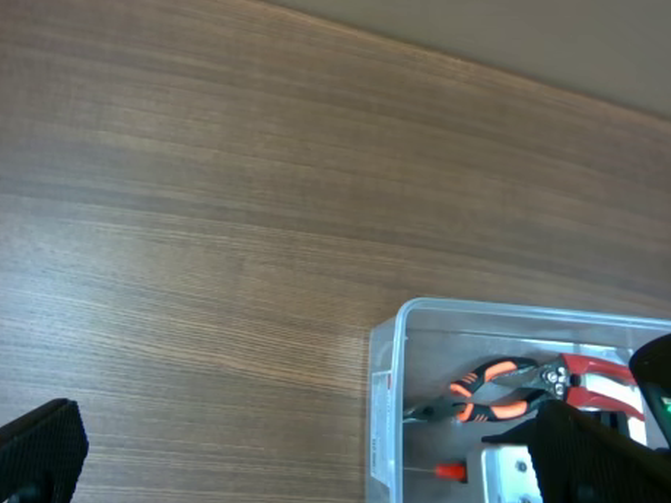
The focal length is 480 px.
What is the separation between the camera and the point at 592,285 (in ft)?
1.660

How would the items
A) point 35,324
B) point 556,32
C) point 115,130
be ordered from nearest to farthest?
point 35,324 < point 115,130 < point 556,32

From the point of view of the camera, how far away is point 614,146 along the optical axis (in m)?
0.562

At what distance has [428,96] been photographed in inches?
20.40

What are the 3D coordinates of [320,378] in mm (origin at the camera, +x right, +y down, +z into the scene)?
(-14, 111, 413)

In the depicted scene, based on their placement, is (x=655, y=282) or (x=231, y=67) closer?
(x=231, y=67)

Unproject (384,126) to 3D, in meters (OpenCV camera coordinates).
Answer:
(0.050, -0.130, 0.496)

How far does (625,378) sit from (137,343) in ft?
1.508

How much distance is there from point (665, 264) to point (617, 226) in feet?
0.224

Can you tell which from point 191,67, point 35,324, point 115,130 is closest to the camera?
point 35,324

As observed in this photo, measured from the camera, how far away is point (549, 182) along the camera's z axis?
0.526 meters

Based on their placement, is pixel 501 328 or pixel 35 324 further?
pixel 501 328

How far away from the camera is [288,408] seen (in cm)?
39.9

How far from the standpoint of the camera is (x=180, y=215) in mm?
420

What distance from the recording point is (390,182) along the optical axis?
1.575 ft

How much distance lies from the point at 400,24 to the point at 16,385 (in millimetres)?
500

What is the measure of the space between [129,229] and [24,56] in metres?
0.196

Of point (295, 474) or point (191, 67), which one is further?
point (191, 67)

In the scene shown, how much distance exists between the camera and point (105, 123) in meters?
0.426

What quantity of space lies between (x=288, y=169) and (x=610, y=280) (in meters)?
0.359

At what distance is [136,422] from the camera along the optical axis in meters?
0.368

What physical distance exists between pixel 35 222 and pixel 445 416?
0.392m

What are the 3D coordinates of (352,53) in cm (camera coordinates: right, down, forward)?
(1.7, -21.3, 51.0)
